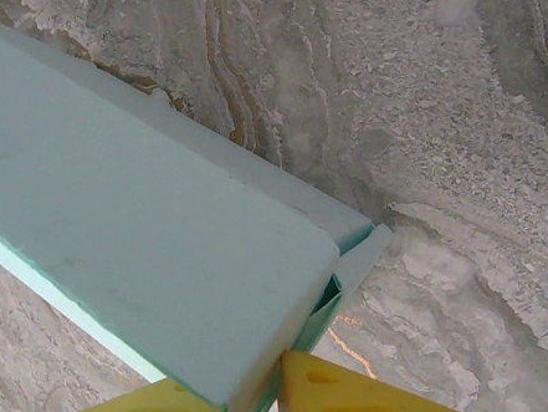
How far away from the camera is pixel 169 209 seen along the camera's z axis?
0.100 meters

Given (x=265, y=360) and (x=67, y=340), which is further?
(x=67, y=340)

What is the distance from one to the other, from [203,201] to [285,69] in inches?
4.24

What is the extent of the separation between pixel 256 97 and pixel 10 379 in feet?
0.653

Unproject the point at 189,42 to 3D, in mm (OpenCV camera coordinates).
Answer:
(-37, -71, 207)

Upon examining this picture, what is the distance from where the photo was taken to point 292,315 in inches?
3.48

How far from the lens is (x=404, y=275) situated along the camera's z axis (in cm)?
18.6

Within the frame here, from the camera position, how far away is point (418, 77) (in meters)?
0.179

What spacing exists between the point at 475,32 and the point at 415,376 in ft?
0.419

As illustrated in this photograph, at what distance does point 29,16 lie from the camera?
23.4 cm

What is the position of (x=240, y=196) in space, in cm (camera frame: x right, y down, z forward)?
(-0.7, -0.2, 10.7)

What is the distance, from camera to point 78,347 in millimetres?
238

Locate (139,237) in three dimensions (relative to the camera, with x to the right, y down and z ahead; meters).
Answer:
(-0.026, 0.006, 0.094)

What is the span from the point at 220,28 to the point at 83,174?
122 millimetres

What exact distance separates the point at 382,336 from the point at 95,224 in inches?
5.17

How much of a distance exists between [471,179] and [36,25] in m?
0.213

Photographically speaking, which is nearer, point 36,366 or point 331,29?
point 331,29

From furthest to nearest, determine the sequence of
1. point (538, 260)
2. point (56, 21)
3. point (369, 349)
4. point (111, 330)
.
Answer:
1. point (56, 21)
2. point (369, 349)
3. point (538, 260)
4. point (111, 330)

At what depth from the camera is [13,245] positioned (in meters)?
0.087

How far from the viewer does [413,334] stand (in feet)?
0.611

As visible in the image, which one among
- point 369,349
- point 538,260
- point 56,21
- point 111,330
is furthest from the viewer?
point 56,21

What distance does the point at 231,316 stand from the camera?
0.085 metres
